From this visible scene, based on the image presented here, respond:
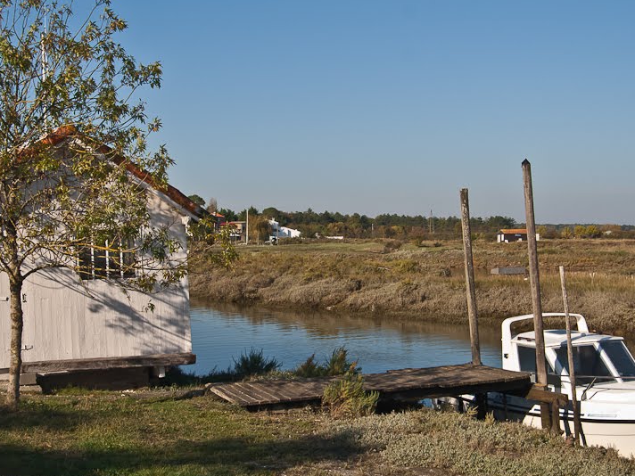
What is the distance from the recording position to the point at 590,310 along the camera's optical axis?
30.8m

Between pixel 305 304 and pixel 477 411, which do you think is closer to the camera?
pixel 477 411

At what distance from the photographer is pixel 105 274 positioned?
48.3ft

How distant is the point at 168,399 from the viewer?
44.3 ft

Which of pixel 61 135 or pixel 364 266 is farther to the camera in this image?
pixel 364 266

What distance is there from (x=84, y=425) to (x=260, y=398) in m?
3.00

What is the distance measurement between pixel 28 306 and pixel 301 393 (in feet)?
16.9

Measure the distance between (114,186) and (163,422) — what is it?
3.31m

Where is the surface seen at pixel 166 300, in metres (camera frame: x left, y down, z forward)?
(2.79, 1.16, 15.19)

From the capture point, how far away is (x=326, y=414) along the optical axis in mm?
12454

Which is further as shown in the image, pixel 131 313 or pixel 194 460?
pixel 131 313

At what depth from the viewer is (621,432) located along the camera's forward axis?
13.3 meters

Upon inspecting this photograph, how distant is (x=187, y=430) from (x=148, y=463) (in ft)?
6.49

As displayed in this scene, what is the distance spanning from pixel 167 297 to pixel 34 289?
7.70 ft

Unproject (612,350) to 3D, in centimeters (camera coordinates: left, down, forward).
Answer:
(-527, 202, 1495)

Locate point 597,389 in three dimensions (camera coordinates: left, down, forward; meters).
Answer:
(-4.76, 2.57, 14.18)

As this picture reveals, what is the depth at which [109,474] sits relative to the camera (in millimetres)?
8169

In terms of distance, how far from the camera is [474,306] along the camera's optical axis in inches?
649

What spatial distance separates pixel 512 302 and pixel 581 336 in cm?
1978

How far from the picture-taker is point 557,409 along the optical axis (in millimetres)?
13584

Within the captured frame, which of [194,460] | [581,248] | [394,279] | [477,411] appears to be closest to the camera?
[194,460]

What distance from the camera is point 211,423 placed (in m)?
11.2

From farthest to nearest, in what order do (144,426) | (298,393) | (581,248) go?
(581,248) → (298,393) → (144,426)
